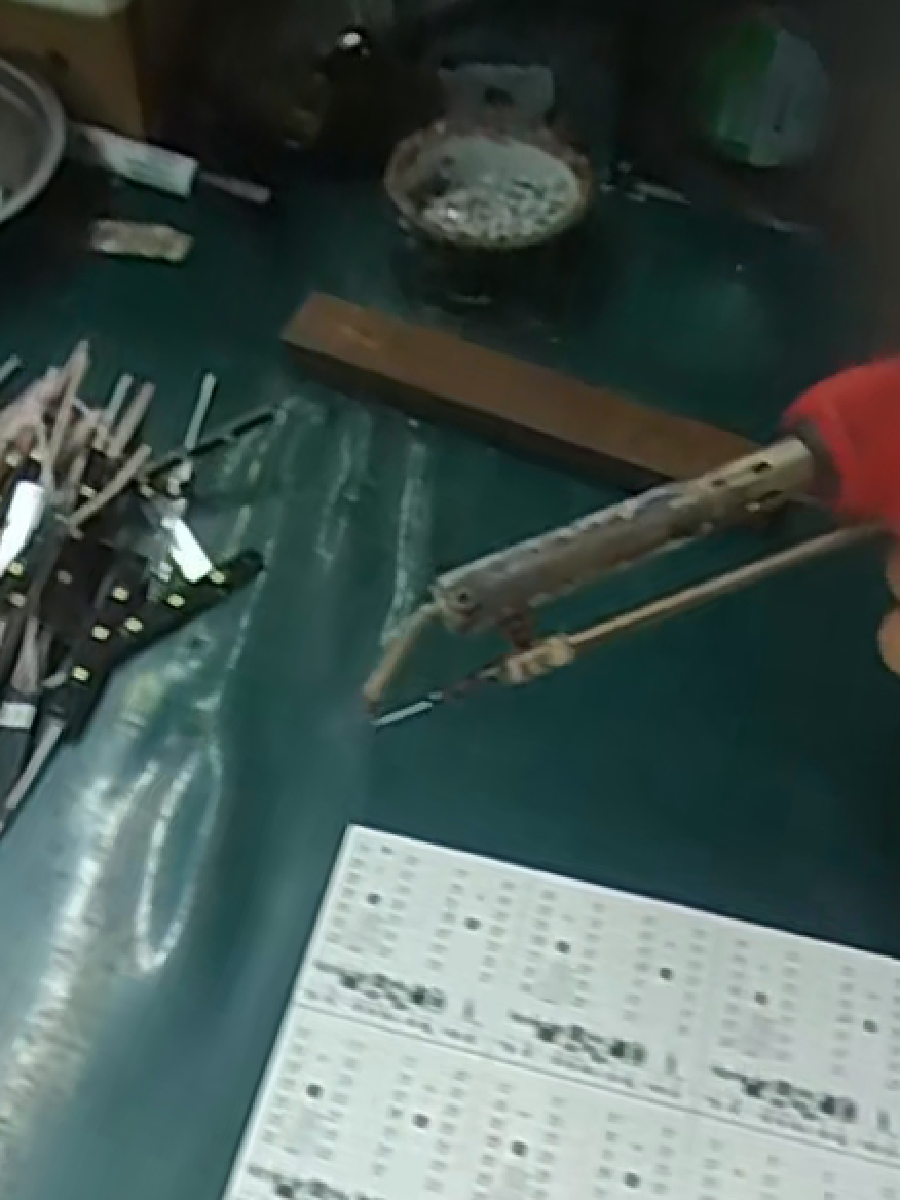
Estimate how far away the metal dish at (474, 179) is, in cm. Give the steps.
Opposite edges: (383, 180), (589, 198)
Physical size ≈ 8.5 cm
Apparent size = √((589 - 383)² + (198 - 180)²) = 207 px
Focal length ≈ 1290 px
Distance from the camera = focal length × physical size / apparent size = 1290 × 8.5 / 207 = 53.0 cm
